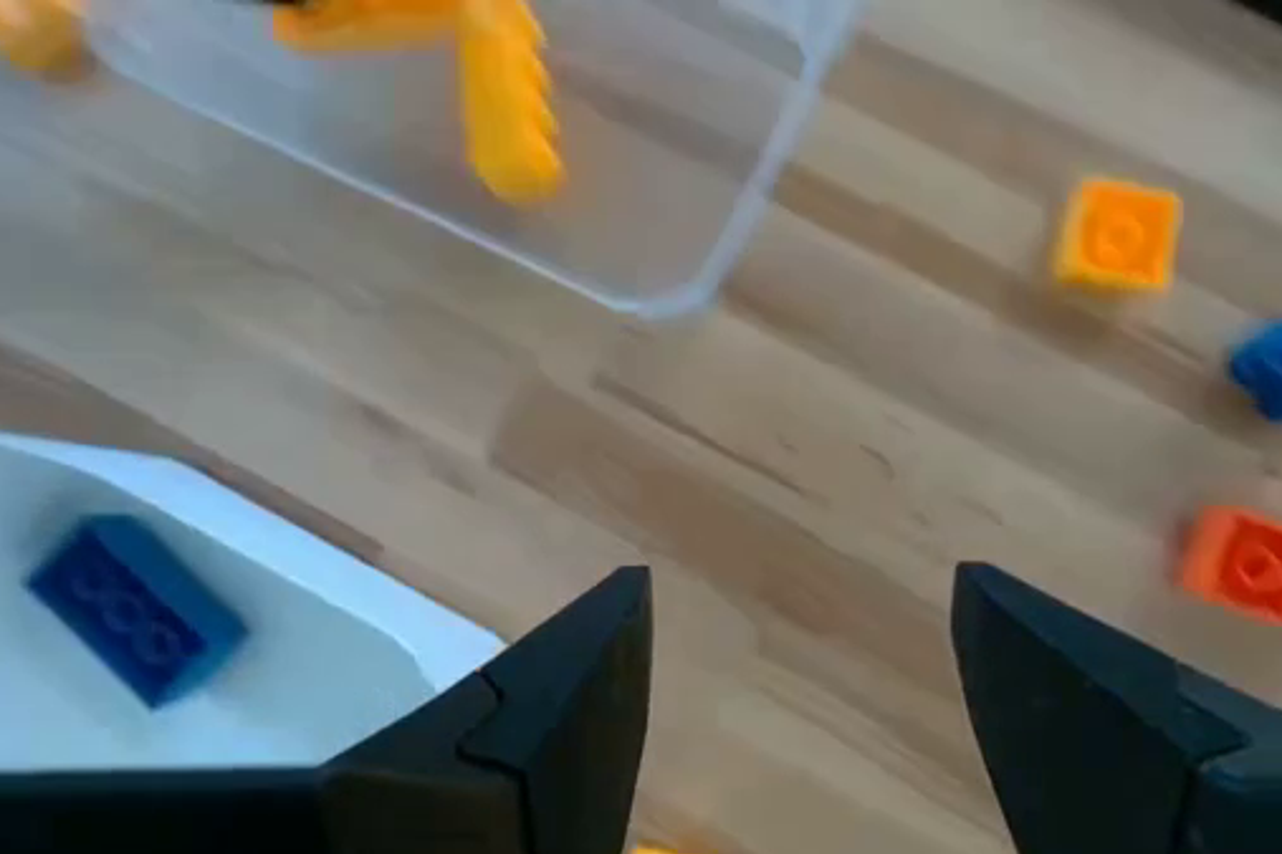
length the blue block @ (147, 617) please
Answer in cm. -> About 6.7 centimeters, I think.
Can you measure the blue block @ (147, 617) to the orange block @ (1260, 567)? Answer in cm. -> About 38.2 centimeters.
